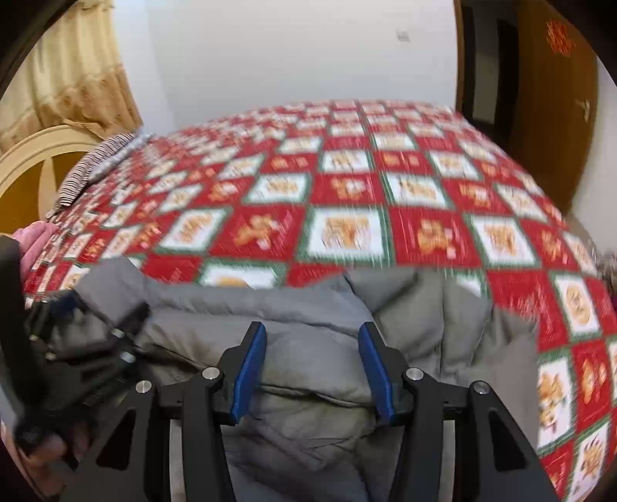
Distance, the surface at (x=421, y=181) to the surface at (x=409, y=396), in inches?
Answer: About 12.5 in
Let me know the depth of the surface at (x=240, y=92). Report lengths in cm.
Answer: About 145.7 cm
